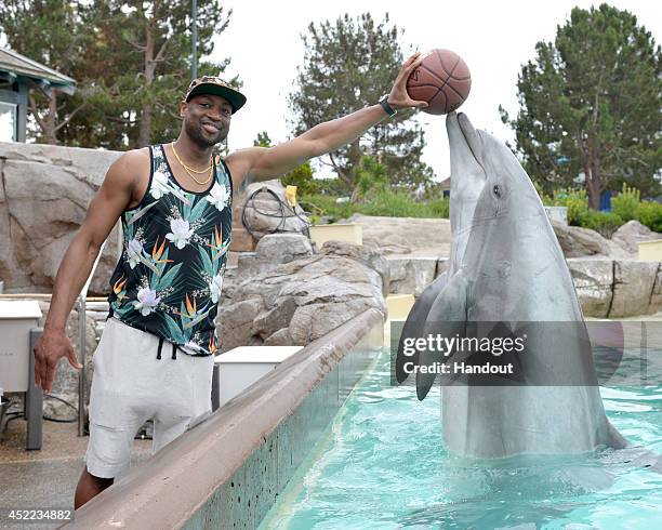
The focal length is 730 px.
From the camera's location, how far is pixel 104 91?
2770 centimetres

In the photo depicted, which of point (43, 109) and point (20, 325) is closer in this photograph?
point (20, 325)

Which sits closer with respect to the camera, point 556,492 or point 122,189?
point 122,189

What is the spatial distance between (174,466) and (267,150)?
53.8 inches

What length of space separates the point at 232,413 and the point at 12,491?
6.14 feet

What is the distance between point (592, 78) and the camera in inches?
1529

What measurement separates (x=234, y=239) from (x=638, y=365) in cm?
896

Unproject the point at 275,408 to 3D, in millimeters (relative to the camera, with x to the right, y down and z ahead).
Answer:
(-229, 588, 2982)

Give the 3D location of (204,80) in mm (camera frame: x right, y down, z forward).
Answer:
(-454, -664, 2617)

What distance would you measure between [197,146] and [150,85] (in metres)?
27.1

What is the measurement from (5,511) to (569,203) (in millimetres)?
26303

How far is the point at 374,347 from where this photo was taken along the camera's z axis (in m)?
7.65

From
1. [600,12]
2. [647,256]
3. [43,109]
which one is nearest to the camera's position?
[647,256]

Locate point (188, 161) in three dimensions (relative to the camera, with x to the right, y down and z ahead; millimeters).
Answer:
(-501, -364, 2557)

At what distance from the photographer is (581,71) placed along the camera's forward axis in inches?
1544

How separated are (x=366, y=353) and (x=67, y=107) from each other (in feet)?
87.0

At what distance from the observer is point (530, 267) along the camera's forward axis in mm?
3260

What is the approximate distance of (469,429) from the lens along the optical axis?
3326mm

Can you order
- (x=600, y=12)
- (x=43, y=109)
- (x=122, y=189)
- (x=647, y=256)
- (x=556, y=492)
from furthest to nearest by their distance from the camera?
(x=600, y=12), (x=43, y=109), (x=647, y=256), (x=556, y=492), (x=122, y=189)

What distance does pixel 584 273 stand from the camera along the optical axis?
1426 centimetres

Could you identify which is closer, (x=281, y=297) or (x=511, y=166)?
(x=511, y=166)

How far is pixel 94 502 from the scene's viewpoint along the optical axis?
178 centimetres

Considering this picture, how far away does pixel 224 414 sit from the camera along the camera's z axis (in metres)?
2.67
